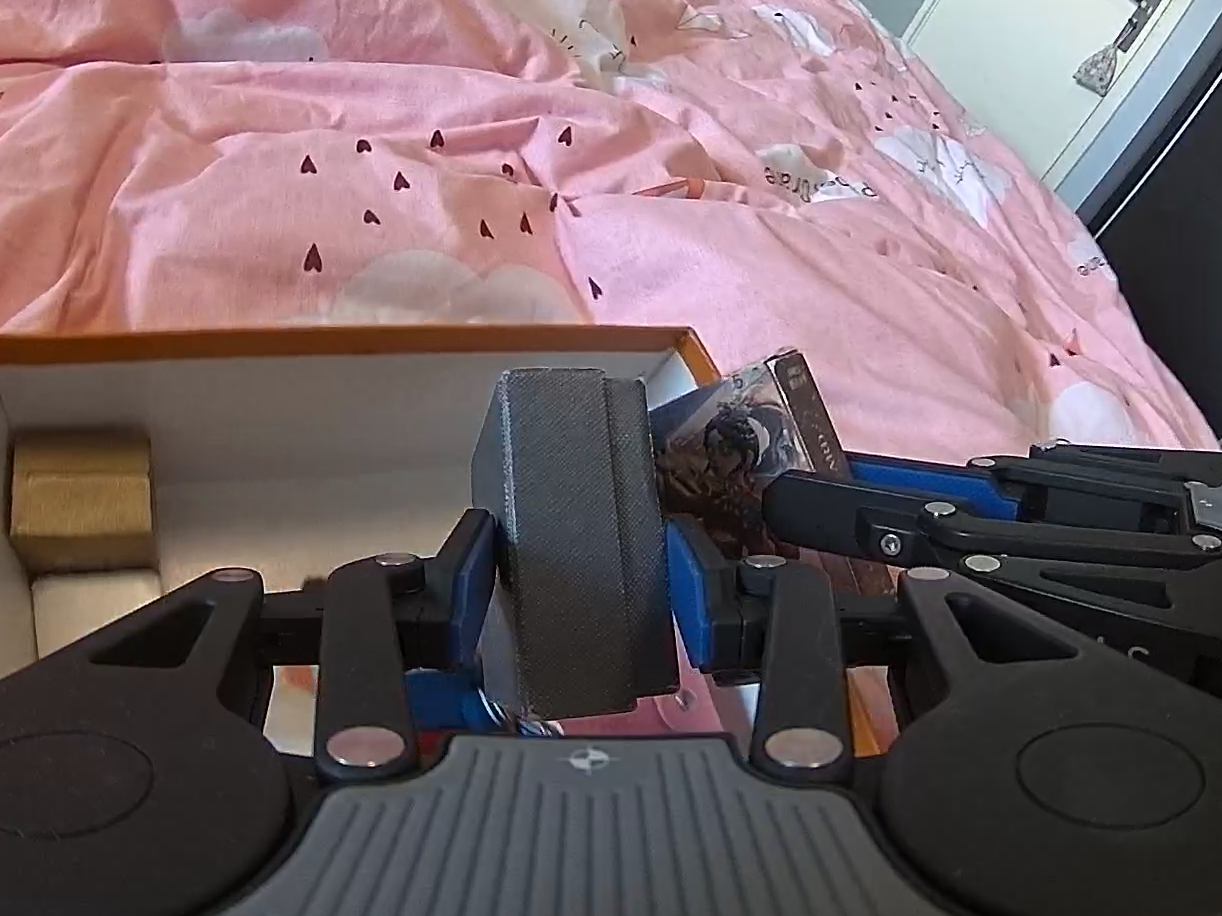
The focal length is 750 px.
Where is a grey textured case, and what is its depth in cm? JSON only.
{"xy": [575, 534], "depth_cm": 14.0}
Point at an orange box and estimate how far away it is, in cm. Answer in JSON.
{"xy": [325, 344], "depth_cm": 26.4}
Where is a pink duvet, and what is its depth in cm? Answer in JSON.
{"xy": [485, 134], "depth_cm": 52.7}
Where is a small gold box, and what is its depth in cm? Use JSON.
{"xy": [80, 514], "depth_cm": 22.5}
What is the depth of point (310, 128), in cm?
49.6
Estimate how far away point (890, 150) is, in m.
0.88
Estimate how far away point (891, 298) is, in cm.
47.1
